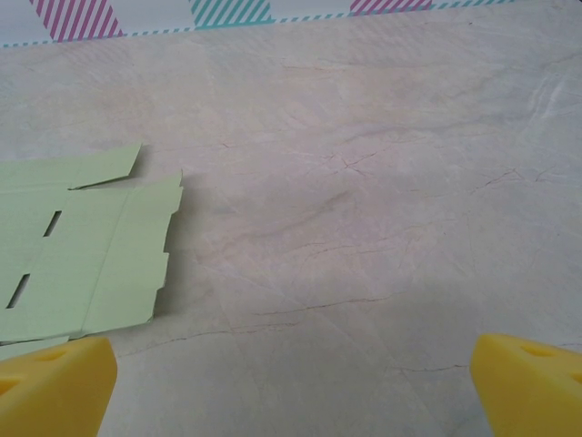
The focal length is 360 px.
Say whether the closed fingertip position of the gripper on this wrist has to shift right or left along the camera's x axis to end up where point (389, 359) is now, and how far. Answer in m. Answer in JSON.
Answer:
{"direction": "right", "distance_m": 0.043}

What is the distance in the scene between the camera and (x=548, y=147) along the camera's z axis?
0.222 meters

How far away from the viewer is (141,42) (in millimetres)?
372

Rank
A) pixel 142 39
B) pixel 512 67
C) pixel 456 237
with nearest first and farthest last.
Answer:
1. pixel 456 237
2. pixel 512 67
3. pixel 142 39

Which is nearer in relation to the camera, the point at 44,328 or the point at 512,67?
the point at 44,328

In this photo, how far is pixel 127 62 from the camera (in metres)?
0.347

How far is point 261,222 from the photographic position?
0.206m

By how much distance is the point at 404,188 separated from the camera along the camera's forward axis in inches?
8.35

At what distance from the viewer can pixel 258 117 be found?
269 mm

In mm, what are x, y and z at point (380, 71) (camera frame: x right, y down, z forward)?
(78, -123, 295)

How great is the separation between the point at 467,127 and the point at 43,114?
13.30 inches

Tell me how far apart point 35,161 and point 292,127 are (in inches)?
7.52

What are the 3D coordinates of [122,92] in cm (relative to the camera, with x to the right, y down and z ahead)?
(-14.4, -11.2, 31.2)

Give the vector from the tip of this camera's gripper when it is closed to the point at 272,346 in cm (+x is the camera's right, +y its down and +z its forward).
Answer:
(-0.8, 2.2, 6.8)

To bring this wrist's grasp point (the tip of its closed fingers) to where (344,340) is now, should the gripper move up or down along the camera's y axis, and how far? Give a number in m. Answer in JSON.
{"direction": "down", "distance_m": 0.019}

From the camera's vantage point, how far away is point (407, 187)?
21.2 cm

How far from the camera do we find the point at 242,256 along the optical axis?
0.192 m

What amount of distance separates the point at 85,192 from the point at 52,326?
94 mm

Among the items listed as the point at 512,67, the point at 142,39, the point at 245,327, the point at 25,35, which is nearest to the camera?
the point at 245,327

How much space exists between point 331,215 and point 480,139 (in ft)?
0.381

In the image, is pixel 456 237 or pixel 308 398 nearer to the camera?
pixel 308 398

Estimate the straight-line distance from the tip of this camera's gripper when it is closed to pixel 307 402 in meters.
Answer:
0.066

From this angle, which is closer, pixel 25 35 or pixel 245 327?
pixel 245 327

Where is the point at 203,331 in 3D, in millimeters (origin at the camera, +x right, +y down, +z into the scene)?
(-39, 53, 168)

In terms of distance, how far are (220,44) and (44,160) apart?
194 mm

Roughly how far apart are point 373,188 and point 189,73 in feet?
0.689

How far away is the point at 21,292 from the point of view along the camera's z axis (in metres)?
0.191
